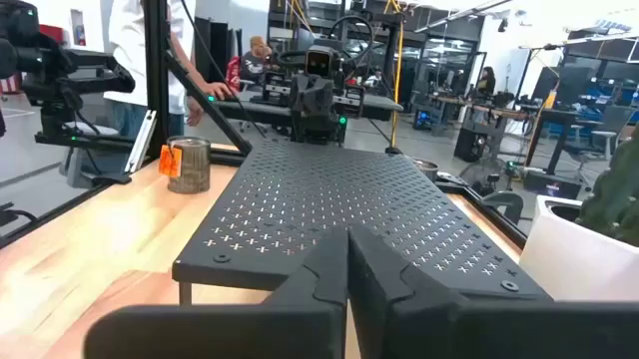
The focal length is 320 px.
claw tip to the white pot at pixel (582,264) distance ... 29.7cm
